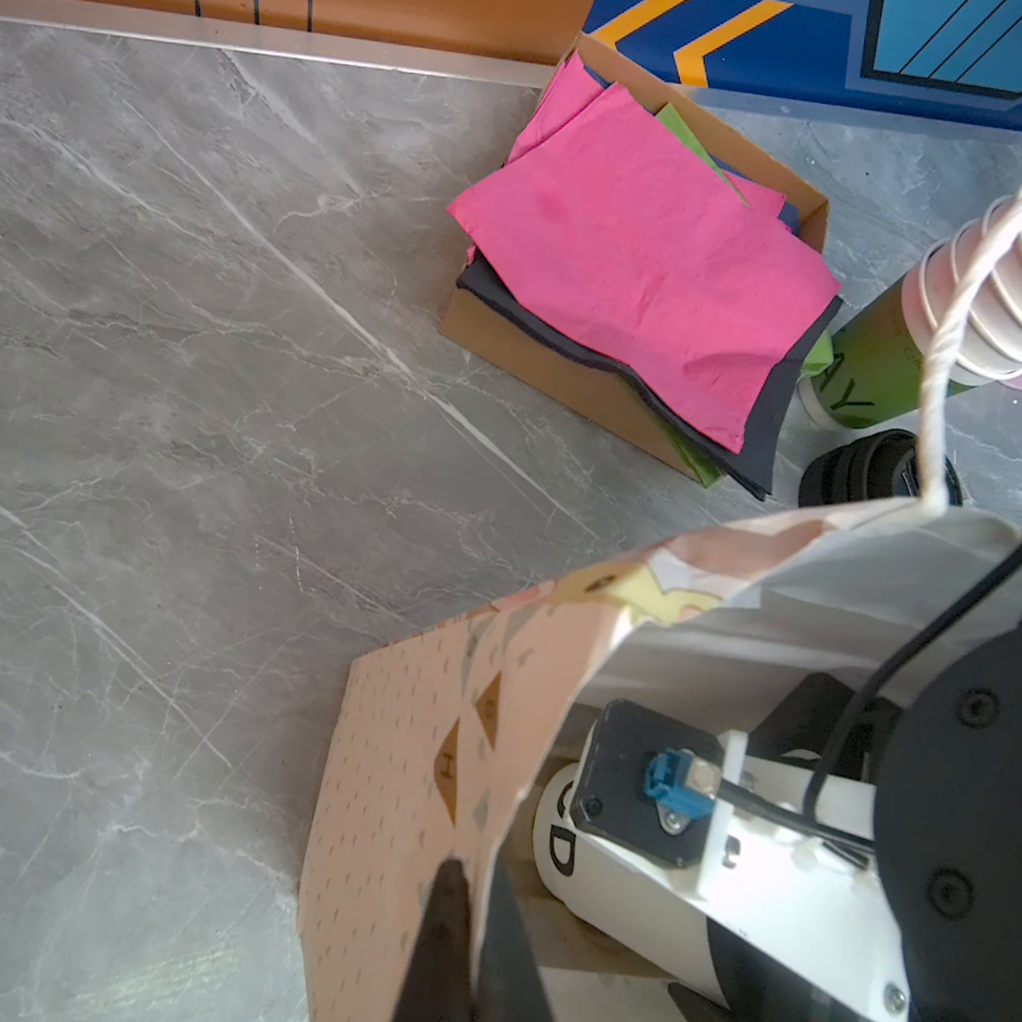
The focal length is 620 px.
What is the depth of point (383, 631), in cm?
34.1
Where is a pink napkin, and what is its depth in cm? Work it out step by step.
Position in the image: (620, 240)
Edges: (524, 154), (771, 366)
Size in pixels = sqrt((771 - 524)^2 + (366 - 154)^2) = 326 px
Physical size ≈ 19.9 cm
Depth = focal length * physical size / size in pixels = 620 * 19.9 / 326 = 37.8 cm
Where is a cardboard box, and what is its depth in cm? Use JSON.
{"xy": [590, 391], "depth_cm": 38.5}
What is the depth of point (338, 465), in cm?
35.6
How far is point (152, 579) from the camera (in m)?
0.316
